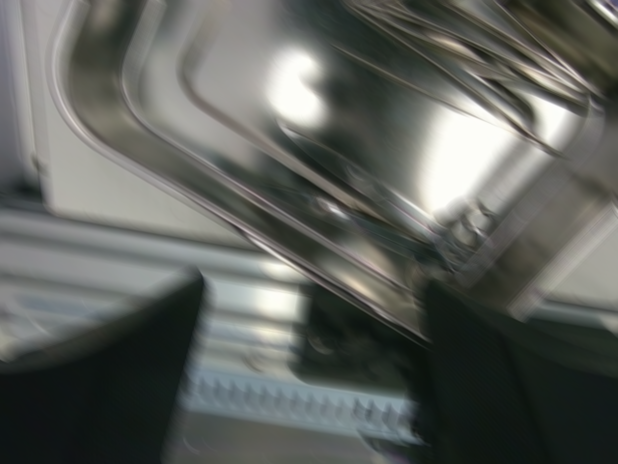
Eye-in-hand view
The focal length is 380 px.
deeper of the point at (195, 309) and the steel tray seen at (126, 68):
The steel tray seen at (126, 68)
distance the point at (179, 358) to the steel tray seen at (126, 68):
14.9 cm
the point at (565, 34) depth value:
16.9 cm
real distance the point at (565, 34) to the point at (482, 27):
3.6 cm
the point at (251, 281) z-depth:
23.6 cm
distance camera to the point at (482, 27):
17.8 cm
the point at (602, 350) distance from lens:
23.8 cm
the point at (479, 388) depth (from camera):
9.5 cm
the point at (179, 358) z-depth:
11.8 cm
